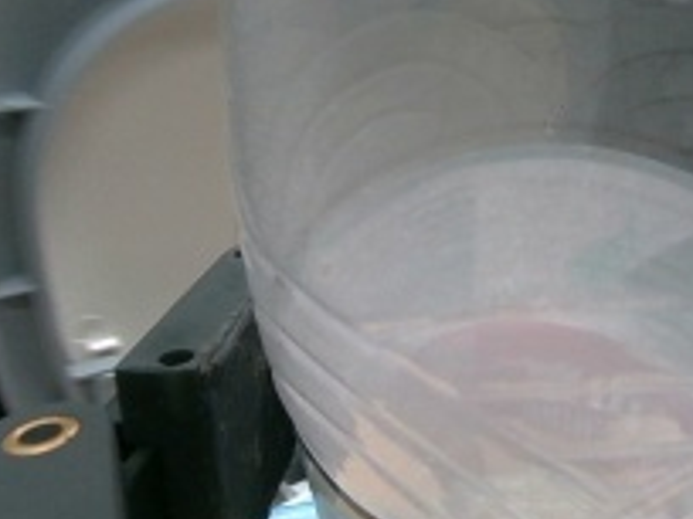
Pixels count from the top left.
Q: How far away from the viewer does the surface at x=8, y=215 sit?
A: 170mm
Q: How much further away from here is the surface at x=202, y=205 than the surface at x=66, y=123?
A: 31mm
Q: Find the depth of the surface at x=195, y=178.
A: 194mm
